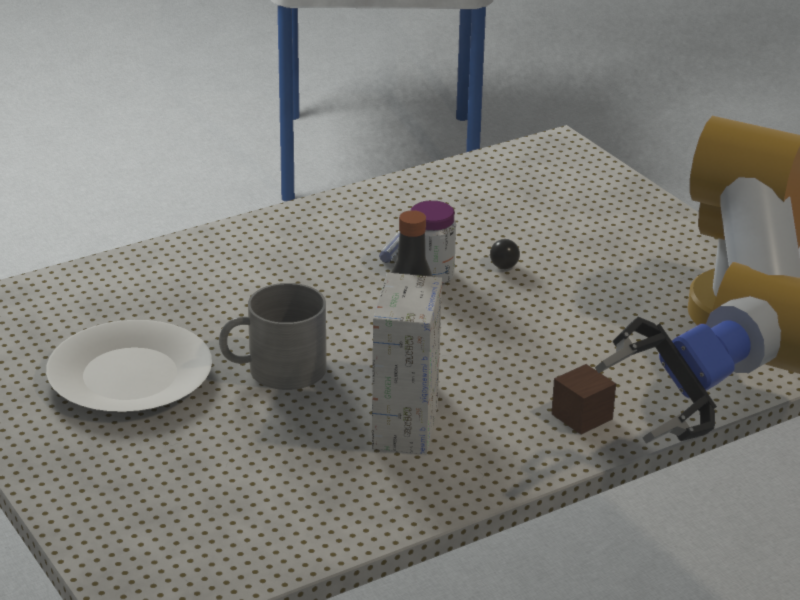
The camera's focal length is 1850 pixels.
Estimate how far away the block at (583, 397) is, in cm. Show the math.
Physical size ≈ 8.4 cm
Opposite edges: (580, 434), (586, 364)
Size in the image = √((586 − 580)² + (434 − 364)²) = 70 px
Distance from the camera = focal length × physical size ÷ size in the image = 1850 × 8.4 ÷ 70 = 222.0 cm
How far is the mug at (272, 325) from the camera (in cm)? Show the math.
Physical size ≈ 12.5 cm
Opposite edges: (272, 284), (272, 387)
Size in the image = 387 − 284 = 103 px
Distance from the camera = focal length × physical size ÷ size in the image = 1850 × 12.5 ÷ 103 = 224.5 cm
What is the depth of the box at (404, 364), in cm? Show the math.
Physical size ≈ 19.9 cm
Opposite edges: (402, 451), (408, 275)
Size in the image = √((408 − 402)² + (451 − 275)²) = 176 px
Distance from the camera = focal length × physical size ÷ size in the image = 1850 × 19.9 ÷ 176 = 209.2 cm
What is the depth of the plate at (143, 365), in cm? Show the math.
Physical size ≈ 19.4 cm
Opposite edges: (46, 365), (210, 365)
Size in the image = 210 − 46 = 164 px
Distance from the camera = focal length × physical size ÷ size in the image = 1850 × 19.4 ÷ 164 = 218.8 cm
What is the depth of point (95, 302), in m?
2.336
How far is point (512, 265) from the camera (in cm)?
240.8
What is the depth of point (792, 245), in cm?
208.8
